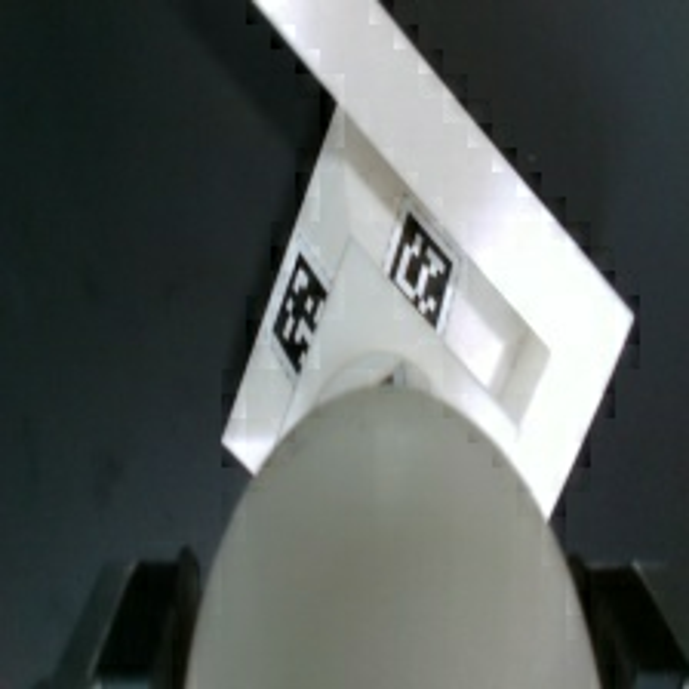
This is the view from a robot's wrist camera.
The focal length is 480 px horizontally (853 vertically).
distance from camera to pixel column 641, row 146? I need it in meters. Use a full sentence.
Seen from the camera, pixel column 641, row 146 lies at a depth of 0.183 metres.
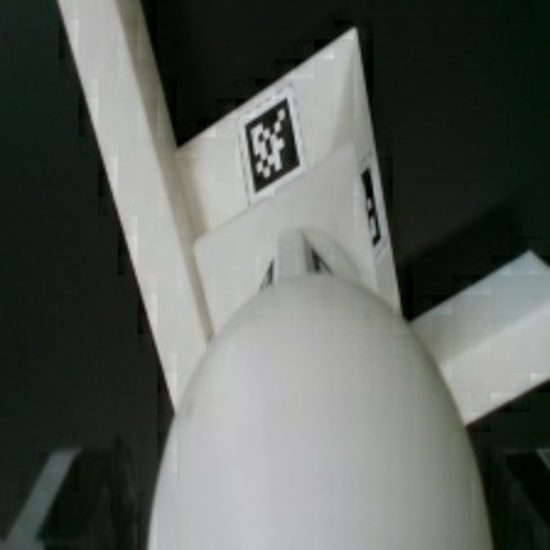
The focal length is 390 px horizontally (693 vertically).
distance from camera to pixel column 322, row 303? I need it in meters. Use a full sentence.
Seen from the camera, pixel column 322, row 303 lies at a depth of 0.061 metres.
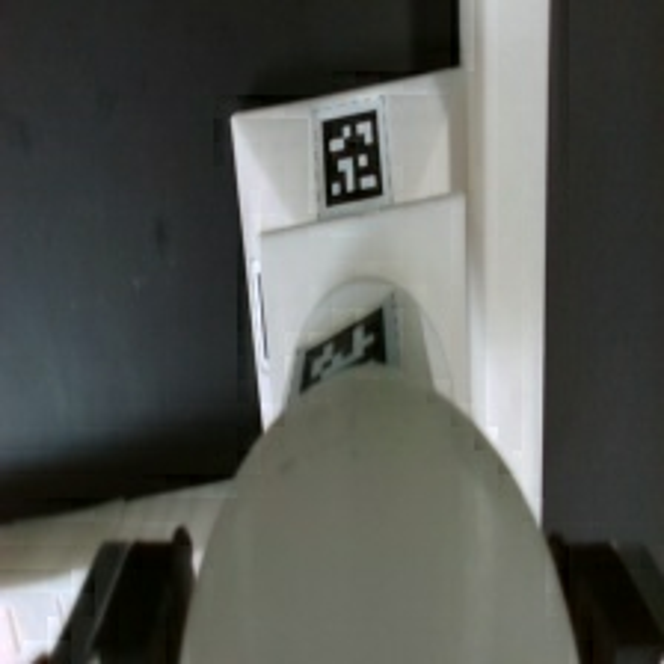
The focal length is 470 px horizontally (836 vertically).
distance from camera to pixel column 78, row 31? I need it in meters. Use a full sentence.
Seen from the camera, pixel column 78, row 31 lies at a depth of 0.173 metres.
